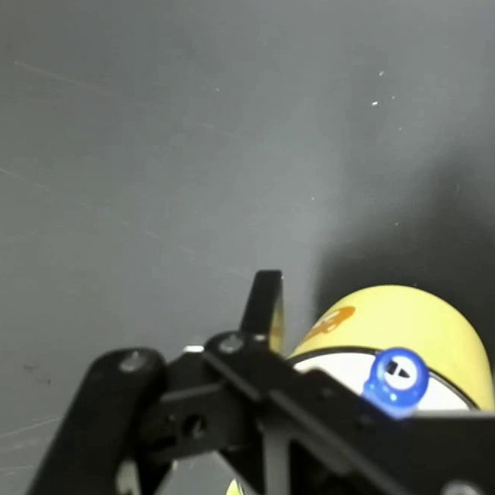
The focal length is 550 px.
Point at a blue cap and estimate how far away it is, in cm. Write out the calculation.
Location: (396, 384)
Opposite edges: (372, 366), (422, 395)
Size in the image = sqrt((422 - 372)^2 + (395 - 366)^2) = 58 px
Real size: about 1.6 cm
Depth = focal length * real size / size in the image = 550 * 1.6 / 58 = 15.2 cm
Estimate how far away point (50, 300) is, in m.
0.312
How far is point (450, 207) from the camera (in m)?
0.246
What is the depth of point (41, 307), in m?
0.315
